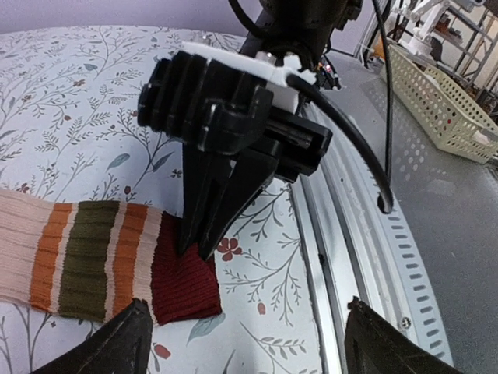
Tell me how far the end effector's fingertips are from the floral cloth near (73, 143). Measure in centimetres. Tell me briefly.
Something like 22.8 centimeters.
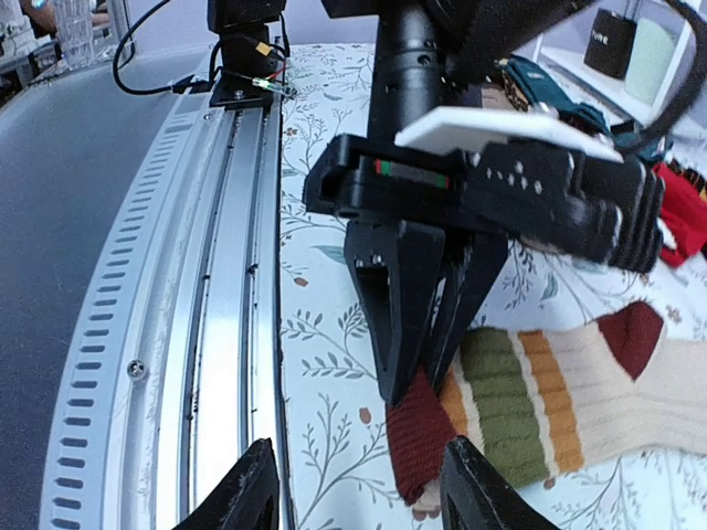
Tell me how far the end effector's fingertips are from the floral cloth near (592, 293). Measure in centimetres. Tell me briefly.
Something like 20.7 centimeters.
